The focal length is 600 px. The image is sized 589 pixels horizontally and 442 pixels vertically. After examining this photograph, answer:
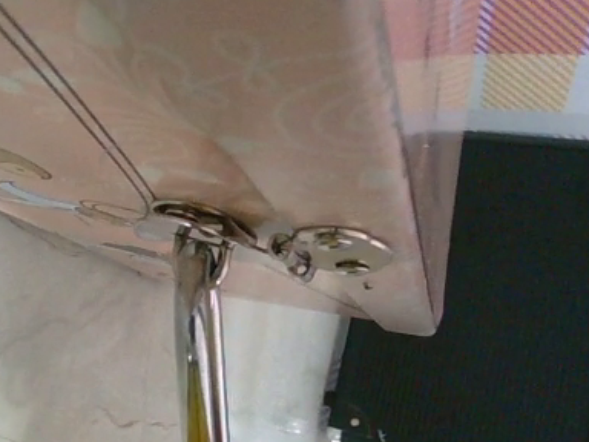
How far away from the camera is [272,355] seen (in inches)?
14.00

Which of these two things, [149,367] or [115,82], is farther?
[149,367]

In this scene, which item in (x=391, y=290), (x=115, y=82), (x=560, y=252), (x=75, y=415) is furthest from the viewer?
(x=560, y=252)

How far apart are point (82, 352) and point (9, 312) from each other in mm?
35

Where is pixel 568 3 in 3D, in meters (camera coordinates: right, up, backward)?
(0.254, 0.202, -0.619)

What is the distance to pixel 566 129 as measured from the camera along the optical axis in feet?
2.511

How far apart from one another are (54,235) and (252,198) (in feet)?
0.302

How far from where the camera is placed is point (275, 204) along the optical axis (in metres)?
0.078

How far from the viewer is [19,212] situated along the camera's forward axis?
0.387 ft

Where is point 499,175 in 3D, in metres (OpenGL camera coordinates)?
(0.173, 0.038, -0.549)

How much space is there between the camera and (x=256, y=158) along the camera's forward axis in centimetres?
6.5

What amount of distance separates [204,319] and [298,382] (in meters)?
0.367

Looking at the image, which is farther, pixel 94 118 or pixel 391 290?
pixel 391 290

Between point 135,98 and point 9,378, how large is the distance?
0.110 m

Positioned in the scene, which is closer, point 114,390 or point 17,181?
point 17,181

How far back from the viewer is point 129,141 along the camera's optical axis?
0.066 m

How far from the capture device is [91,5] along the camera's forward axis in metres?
0.044

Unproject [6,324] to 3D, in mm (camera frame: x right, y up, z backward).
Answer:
(-68, -24, -134)

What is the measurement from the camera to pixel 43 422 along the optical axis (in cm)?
15.2

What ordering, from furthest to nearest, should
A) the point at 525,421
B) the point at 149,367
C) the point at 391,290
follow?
the point at 525,421 > the point at 149,367 > the point at 391,290

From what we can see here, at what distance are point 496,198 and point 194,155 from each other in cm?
50.9

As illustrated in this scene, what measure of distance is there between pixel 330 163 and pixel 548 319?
485 millimetres

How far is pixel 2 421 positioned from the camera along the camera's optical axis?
5.35 inches
